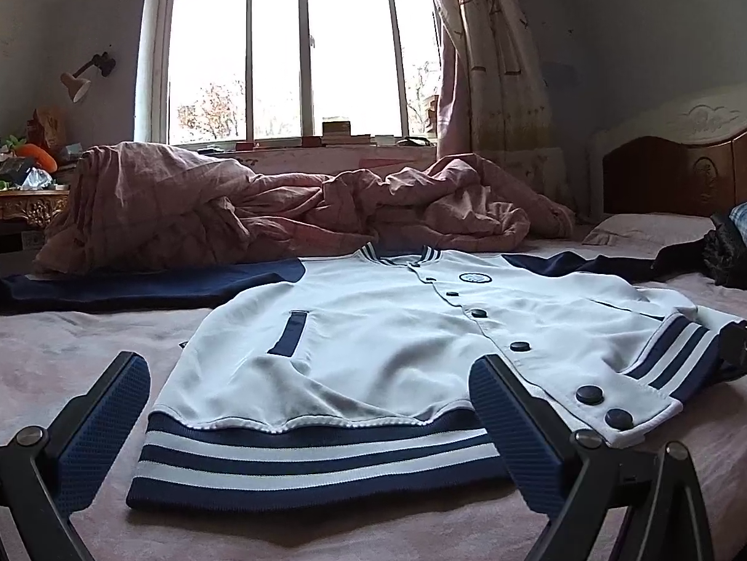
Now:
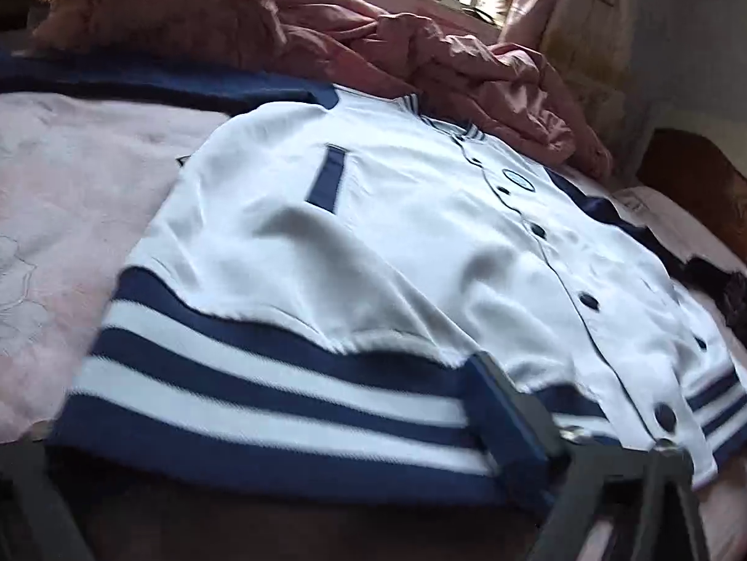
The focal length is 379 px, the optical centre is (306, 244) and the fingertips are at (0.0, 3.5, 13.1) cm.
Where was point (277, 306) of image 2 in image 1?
[238, 416]
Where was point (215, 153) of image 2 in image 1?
[205, 335]
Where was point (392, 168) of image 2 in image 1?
[347, 313]
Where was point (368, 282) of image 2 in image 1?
[292, 392]
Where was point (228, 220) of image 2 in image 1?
[217, 375]
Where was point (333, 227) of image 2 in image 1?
[282, 362]
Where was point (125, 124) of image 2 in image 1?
[137, 328]
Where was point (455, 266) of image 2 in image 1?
[380, 364]
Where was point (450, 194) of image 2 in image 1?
[392, 315]
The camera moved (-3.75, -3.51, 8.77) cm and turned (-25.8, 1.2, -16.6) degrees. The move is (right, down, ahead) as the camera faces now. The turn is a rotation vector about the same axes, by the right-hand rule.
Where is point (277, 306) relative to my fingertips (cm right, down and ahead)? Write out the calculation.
Same point in image 1: (238, 416)
Lens distortion: too large to triangulate
Estimated depth ~ 12.4 cm
Right of the camera = (x - centre x) * depth / focal length = (277 - 306) * 12.4 / 379 = -0.9 cm
Down from the camera = (y - centre y) * depth / focal length = (306 - 244) * 12.4 / 379 = 2.0 cm
From the fingertips = (right, down, depth) - fingertips = (-0.9, 2.0, 12.4) - (0.0, 3.5, 13.1) = (-0.9, -1.5, -0.7) cm
If I closed now, would that point be between the fingertips? maybe
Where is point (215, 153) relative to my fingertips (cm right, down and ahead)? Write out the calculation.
Same point in image 1: (205, 335)
Lens distortion: too large to triangulate
Estimated depth ~ 20.7 cm
Right of the camera ~ -5.2 cm
Down from the camera ~ -5.2 cm
From the fingertips = (right, down, depth) - fingertips = (-5.2, -5.2, 20.7) - (0.0, 3.5, 13.1) = (-5.2, -8.7, 7.6) cm
If I closed now, would that point be between the fingertips? no
